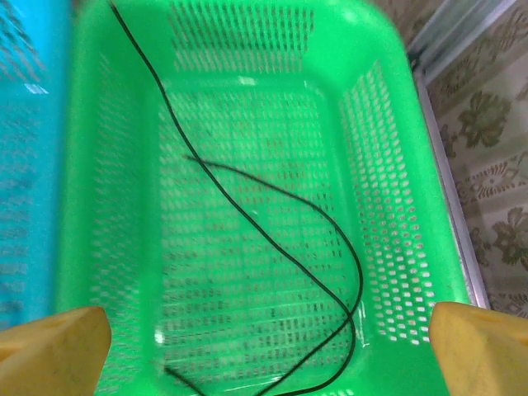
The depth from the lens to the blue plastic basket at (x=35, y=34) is 10.4 inches.
